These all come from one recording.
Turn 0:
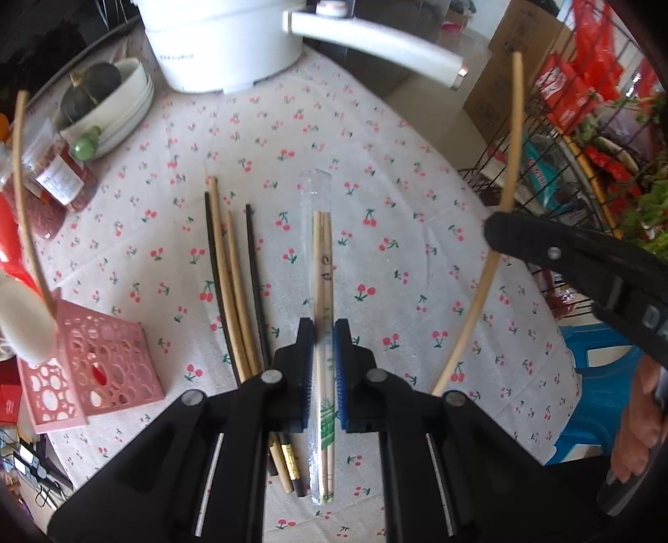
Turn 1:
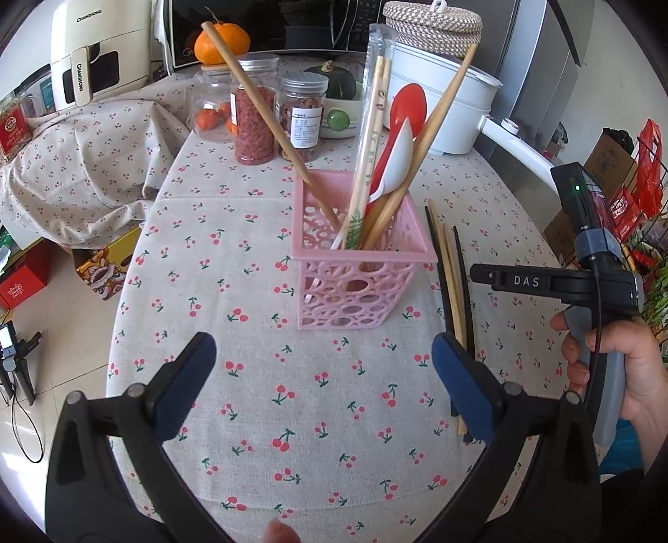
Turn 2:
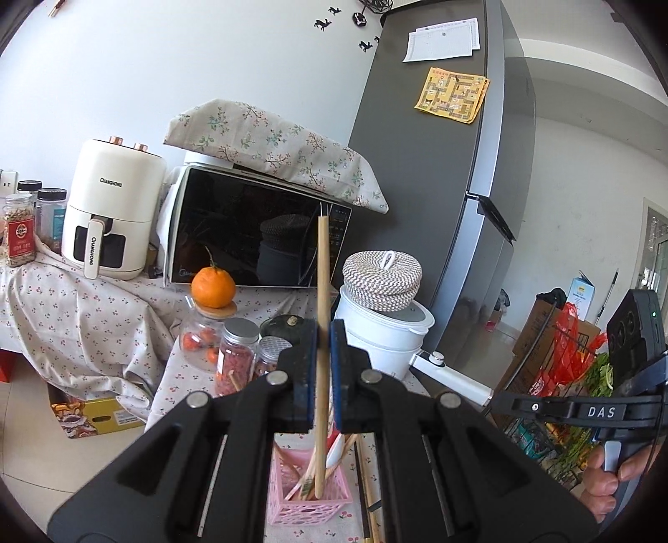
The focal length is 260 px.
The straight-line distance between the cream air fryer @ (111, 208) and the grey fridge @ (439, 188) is 83.4 centimeters.
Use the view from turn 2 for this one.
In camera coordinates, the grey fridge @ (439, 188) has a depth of 68.2 centimeters.
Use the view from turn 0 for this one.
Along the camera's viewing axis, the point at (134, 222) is 20.3 centimeters out.
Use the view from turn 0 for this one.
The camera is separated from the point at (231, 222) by 20.6 centimeters.
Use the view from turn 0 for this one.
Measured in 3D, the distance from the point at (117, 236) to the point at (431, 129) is 86.6 centimeters.
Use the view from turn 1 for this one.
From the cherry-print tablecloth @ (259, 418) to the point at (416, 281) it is 18.6 centimeters.
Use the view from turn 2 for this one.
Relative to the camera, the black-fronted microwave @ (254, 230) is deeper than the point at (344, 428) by 49.0 centimeters.
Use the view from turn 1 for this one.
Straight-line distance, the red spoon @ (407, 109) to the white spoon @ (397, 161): 4.2 centimeters.
